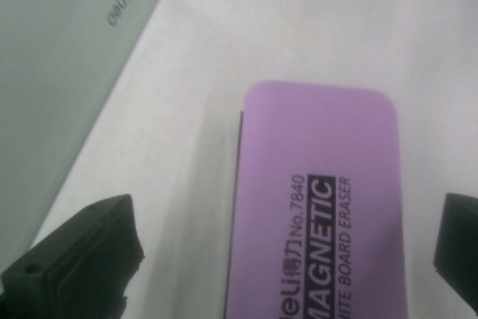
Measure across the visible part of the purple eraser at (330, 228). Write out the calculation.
True size ≈ 4.9 cm
Opposite edges: (233, 228), (400, 228)
Size in pixels = 400 − 233 = 167 px
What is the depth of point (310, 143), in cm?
10.4
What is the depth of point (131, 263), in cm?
8.4
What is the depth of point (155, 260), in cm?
11.7
